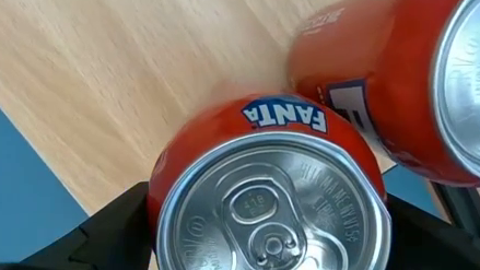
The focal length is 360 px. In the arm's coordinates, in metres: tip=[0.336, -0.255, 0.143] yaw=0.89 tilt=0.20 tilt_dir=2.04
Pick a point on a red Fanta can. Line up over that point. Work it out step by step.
Red Fanta can: pixel (272, 238)
Going straight down, the gripper lands at: (267, 206)
Offset right in the image: about -0.005 m
Offset up in the image: about 0.003 m
Image right, in the arm's axes = (cos(yaw), sin(yaw)) = (cos(0.89), sin(0.89)) = (0.629, 0.777)
Image up, in the arm's axes = (-sin(yaw), cos(yaw)) = (-0.777, 0.629)
Move = offset right * image right + offset up * image up = -0.005 * (0.629, 0.777) + 0.003 * (-0.777, 0.629) = (-0.005, -0.002) m
New position = tip + move = (0.336, -0.255) + (-0.005, -0.002) = (0.331, -0.257) m
Length of the move = sqrt((-0.005)^2 + (-0.002)^2) = 0.005 m
Already lined up (within 0.02 m)? 0.005 < 0.02, so yes
